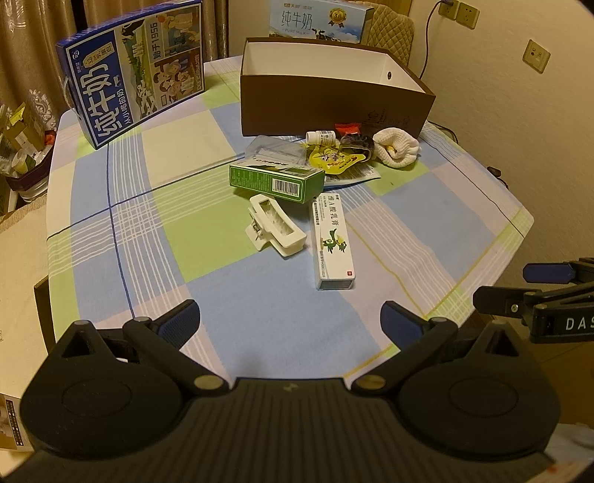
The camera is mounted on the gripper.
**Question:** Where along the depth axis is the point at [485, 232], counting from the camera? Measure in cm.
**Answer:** around 38.3 cm

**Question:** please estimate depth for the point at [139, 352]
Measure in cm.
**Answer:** around 7.6 cm

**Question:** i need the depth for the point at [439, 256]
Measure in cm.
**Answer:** around 34.9 cm

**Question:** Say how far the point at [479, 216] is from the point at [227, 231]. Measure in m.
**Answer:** around 0.419 m

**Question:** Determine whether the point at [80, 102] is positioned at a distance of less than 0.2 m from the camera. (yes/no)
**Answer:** no

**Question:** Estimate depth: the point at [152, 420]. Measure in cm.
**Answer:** around 4.3 cm

